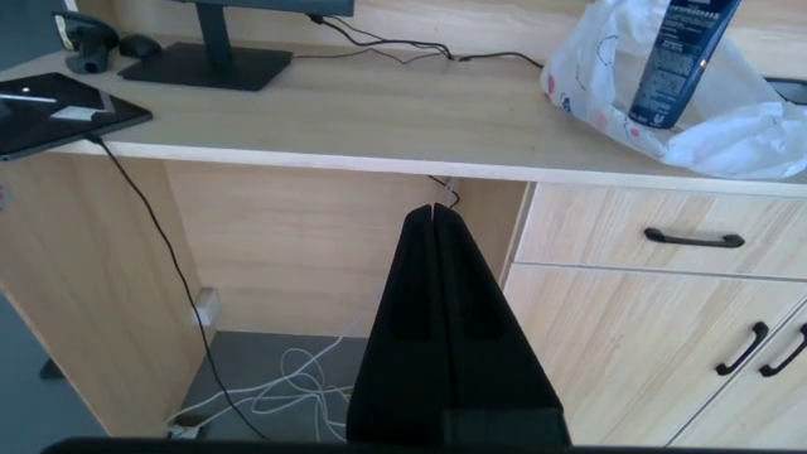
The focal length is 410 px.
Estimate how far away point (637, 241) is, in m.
0.587
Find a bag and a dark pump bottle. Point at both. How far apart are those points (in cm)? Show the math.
Bag: pixel (735, 138), depth ≈ 49.1 cm
Dark pump bottle: pixel (696, 20), depth ≈ 49.8 cm
Gap across the image ≈ 15.2 cm
Depth gap = 49.8 - 49.1 = 0.7 cm
Straight-line distance = √(gap across the image² + depth gap²) = √(15.2² + 0.7²) = 15.2 cm
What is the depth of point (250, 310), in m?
1.422
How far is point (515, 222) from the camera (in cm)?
58.5
